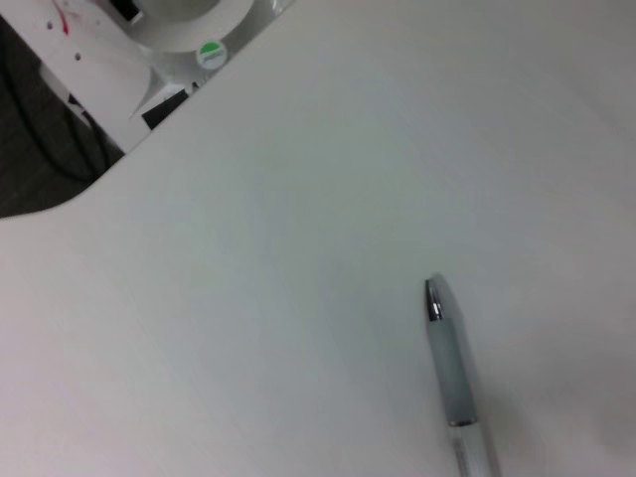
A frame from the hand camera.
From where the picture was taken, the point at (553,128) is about 243 millimetres away.
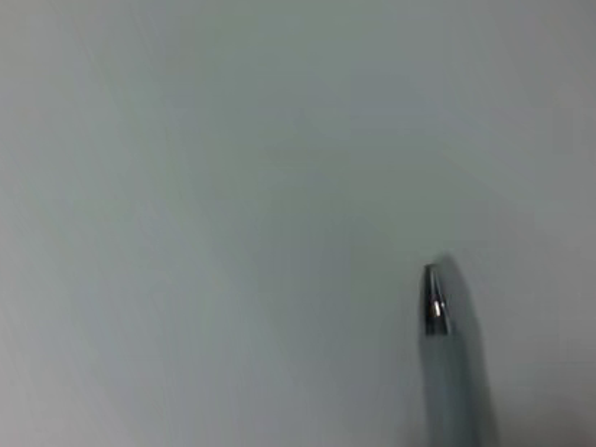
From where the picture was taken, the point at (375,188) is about 214 millimetres away.
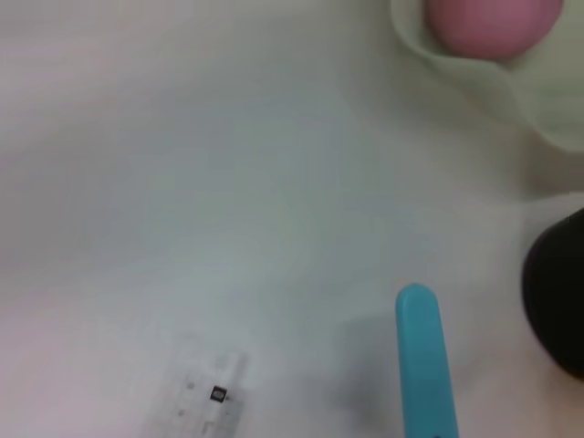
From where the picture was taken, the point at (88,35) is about 262 millimetres away.
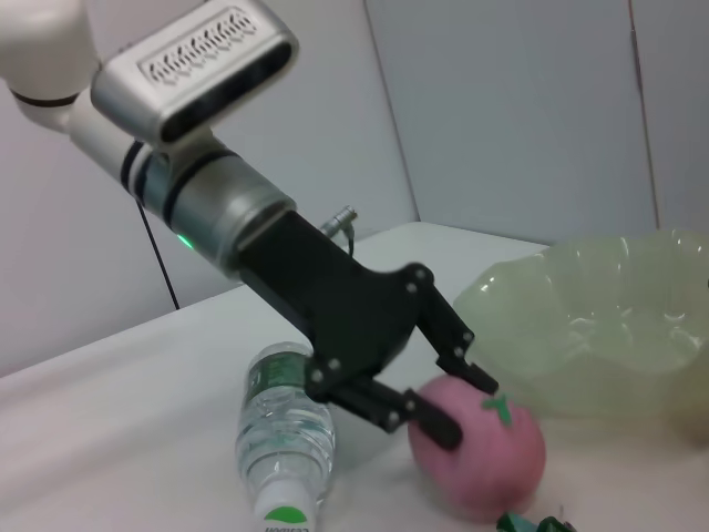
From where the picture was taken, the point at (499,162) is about 742 millimetres away.
